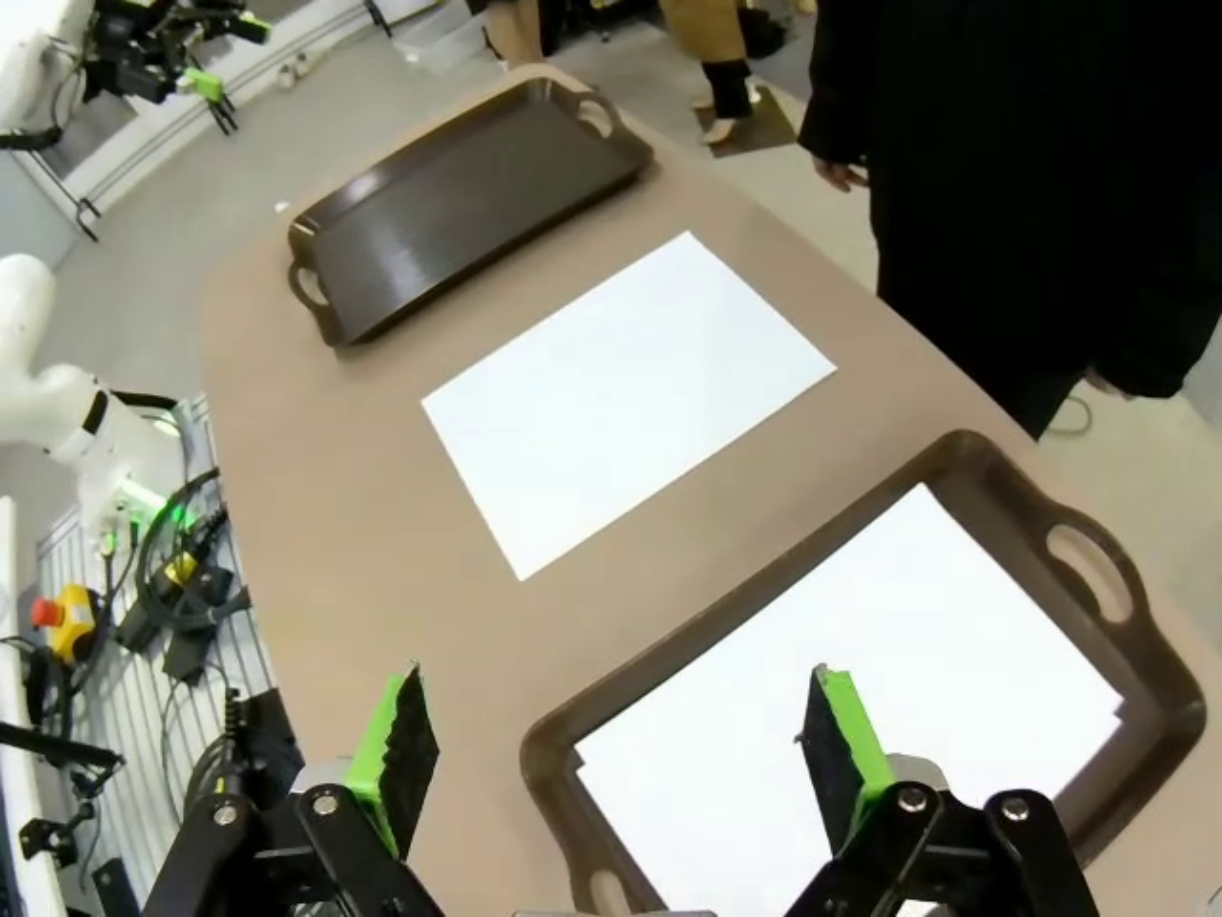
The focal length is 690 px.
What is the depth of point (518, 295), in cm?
64.1
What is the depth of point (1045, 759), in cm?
35.4
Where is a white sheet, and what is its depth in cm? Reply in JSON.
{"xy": [600, 405], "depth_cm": 55.9}
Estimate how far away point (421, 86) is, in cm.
283.7
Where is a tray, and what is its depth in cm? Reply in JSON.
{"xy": [965, 469], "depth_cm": 44.9}
